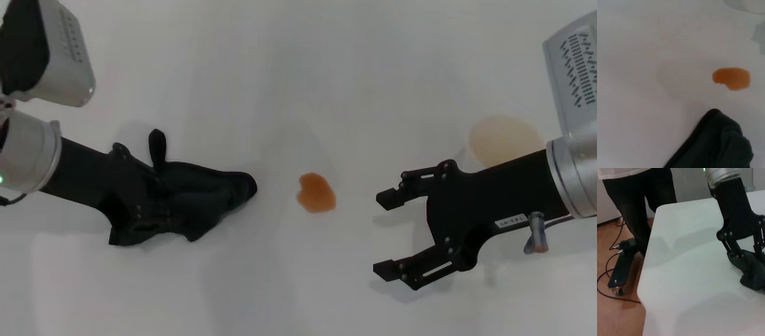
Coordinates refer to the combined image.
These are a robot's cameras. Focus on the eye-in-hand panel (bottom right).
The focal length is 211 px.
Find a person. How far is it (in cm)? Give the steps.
Location: (637, 200)
Edge pixels: (620, 212), (673, 182)
Size in pixels = √((673 − 620)² + (212 − 182)²) = 61 px
Actual size ≈ 37.9 cm
Distance = focal length × actual size ÷ size in pixels = 211 × 37.9 ÷ 61 = 131.1 cm
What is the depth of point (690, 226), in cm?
56.6
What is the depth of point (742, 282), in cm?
37.3
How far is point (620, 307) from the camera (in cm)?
132.9
